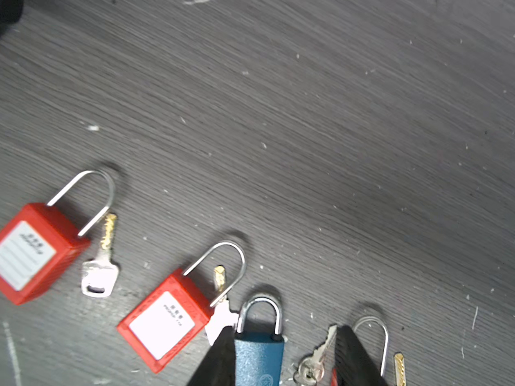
**If the robot picked up the blue padlock at [258, 347], which horizontal direction would it need to carry it to reach the key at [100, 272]?**
Left.

**To get to the blue padlock at [258, 347], does the key need to travel up or down in the frame?**
Down.

**To get to the red padlock at [32, 252], must the blue padlock at [258, 347] move right or left in the picture?**
Left.

**Image-space vertical direction needed to move the blue padlock at [258, 347] onto the red padlock at [32, 252]: up or down?**
Up.

